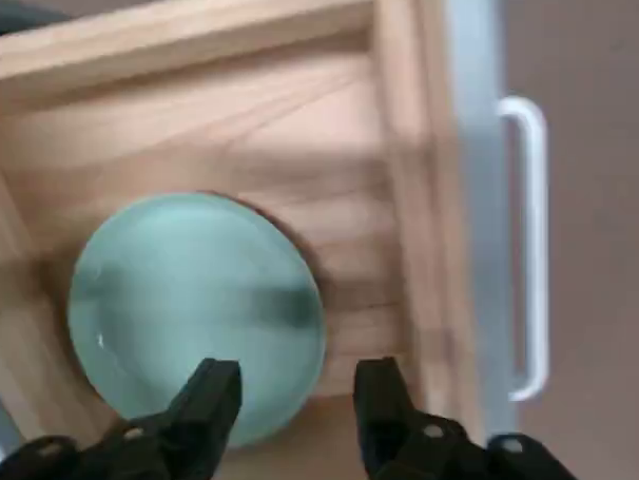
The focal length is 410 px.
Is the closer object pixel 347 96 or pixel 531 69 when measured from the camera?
pixel 347 96

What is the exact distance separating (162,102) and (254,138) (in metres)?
0.060

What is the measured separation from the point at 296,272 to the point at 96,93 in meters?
0.166

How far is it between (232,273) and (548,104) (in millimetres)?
362

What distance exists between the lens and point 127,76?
0.240m

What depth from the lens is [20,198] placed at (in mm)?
278

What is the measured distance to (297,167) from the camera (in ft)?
0.870

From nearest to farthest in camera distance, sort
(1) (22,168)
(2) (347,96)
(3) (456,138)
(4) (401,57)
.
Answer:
(3) (456,138) < (4) (401,57) < (2) (347,96) < (1) (22,168)

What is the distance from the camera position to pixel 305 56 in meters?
0.242

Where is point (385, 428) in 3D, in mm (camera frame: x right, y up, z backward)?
(17, -49, -105)

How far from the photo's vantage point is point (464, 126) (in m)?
0.140

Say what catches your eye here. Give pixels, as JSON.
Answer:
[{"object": "plate", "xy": [196, 314]}]

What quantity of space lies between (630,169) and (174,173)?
1.492 feet

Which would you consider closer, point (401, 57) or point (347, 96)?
point (401, 57)

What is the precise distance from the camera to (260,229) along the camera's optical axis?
0.252m

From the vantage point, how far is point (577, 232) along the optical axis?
45.4 cm

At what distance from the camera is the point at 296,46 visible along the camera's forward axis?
24.0cm

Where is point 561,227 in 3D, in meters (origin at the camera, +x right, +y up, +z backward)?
(0.273, 0.014, -0.453)
